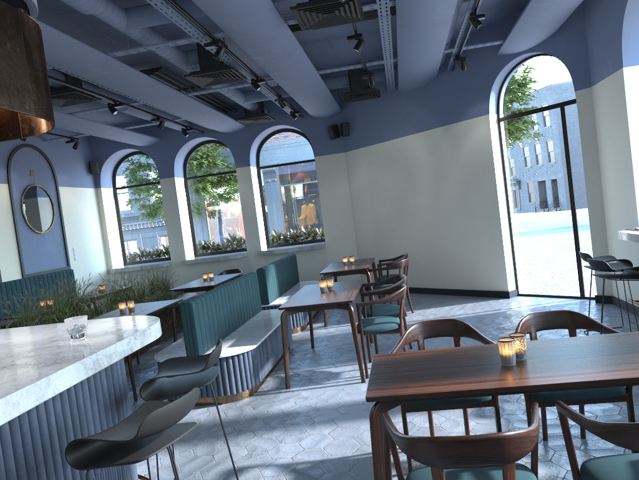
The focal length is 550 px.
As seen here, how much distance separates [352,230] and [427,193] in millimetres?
2056

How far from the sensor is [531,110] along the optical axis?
25.0 feet

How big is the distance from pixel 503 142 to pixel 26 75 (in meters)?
6.83

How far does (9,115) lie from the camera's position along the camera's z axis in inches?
123

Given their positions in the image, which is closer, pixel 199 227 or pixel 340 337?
pixel 340 337

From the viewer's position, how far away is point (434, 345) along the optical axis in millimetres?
6009

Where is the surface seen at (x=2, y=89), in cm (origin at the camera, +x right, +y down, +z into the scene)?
(-140, -66, 244)

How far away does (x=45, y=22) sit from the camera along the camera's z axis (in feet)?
18.9

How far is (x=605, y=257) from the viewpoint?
5.69m

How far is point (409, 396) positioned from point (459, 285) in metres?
6.70

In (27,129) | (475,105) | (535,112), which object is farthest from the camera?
(475,105)

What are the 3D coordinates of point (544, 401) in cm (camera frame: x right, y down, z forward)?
(121, 87, 298)

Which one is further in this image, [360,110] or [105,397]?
[360,110]

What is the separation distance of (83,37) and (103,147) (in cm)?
534

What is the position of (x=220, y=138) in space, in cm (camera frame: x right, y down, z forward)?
(-196, -201, 1098)

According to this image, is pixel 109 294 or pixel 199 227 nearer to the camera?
pixel 109 294

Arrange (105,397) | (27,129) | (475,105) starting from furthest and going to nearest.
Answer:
1. (475,105)
2. (27,129)
3. (105,397)

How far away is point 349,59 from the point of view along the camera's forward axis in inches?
341

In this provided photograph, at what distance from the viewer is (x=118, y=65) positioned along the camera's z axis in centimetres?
601

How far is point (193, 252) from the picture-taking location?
38.3 feet

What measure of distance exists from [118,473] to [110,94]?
6532 millimetres

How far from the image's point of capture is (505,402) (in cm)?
413

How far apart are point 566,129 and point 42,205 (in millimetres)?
8465
